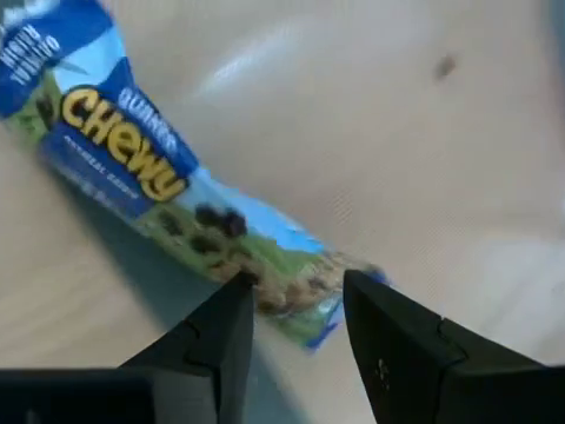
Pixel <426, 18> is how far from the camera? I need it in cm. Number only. 18.1
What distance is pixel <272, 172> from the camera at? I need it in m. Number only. 0.144
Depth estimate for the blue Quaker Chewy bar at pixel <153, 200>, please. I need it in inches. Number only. 3.8
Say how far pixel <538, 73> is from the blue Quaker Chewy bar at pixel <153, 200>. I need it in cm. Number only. 23.4
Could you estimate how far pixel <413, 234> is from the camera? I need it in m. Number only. 0.183
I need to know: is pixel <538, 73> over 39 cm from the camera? Nope.
